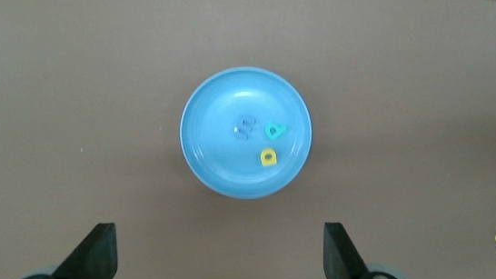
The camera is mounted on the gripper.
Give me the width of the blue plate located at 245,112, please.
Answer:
roughly 19.5 cm
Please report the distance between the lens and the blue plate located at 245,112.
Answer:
roughly 54.3 cm
